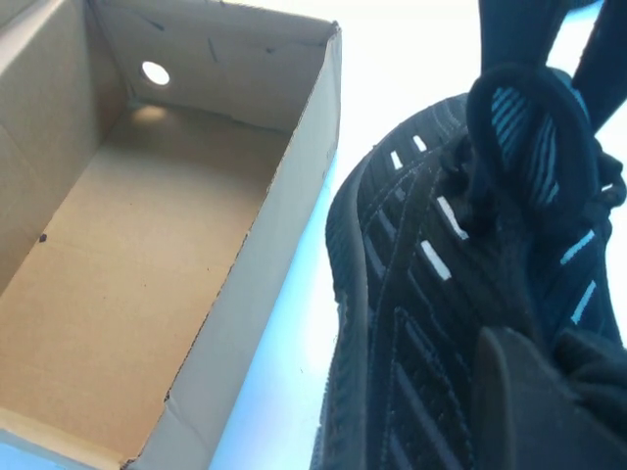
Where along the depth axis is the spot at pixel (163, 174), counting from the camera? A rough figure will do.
51 cm.
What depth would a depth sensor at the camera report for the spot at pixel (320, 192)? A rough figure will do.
49 cm.
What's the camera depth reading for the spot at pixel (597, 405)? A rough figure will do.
9 cm.
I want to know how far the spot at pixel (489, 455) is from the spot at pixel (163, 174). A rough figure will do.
47 cm.
